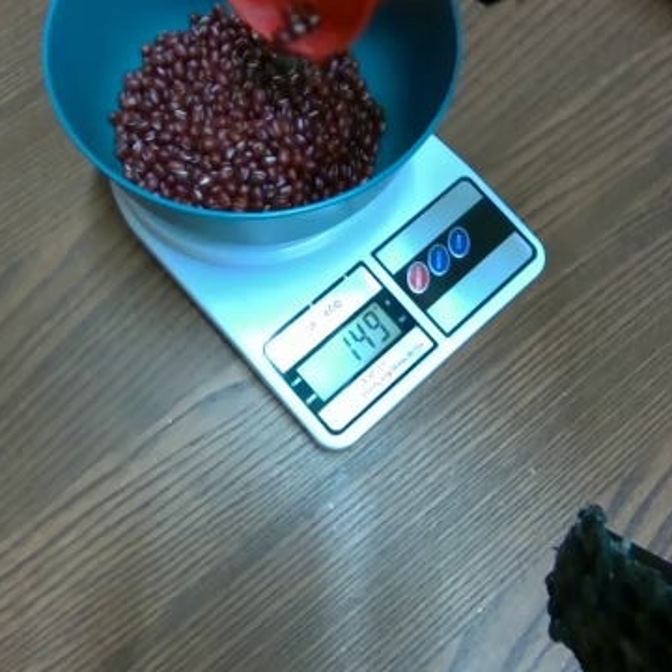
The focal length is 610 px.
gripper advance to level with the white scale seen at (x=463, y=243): 22.3 cm.
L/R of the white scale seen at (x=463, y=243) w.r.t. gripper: Right.
